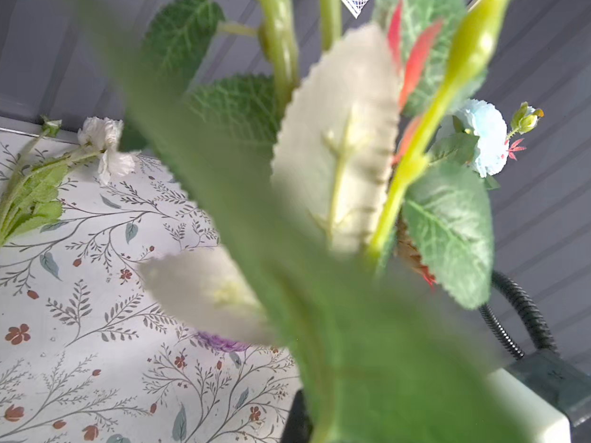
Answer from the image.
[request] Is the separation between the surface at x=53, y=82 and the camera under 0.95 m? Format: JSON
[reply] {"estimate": true}
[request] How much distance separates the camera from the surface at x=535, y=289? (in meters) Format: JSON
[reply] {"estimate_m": 0.58}
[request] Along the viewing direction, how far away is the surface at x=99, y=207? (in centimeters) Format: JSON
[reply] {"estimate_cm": 42}
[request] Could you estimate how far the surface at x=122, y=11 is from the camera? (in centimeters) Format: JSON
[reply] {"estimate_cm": 39}
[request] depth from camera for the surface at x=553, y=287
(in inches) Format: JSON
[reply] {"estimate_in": 22}
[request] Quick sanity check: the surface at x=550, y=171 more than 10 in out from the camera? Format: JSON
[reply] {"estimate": true}
